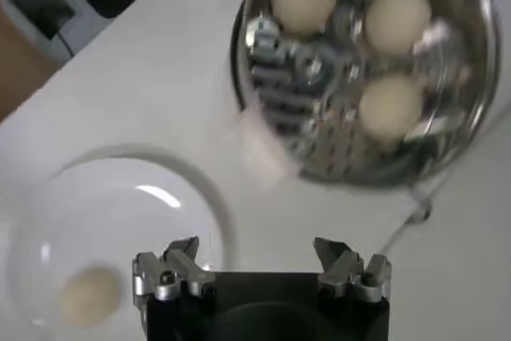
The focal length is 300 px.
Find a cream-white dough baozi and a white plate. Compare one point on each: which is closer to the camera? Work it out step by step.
Cream-white dough baozi: pixel (397, 18), depth ≈ 34.2 cm
White plate: pixel (117, 206), depth ≈ 47.0 cm
Depths: 34.2 < 47.0
Closer: cream-white dough baozi
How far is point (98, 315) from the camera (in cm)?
46.7
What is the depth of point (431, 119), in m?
0.37
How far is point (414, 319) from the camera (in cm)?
56.9
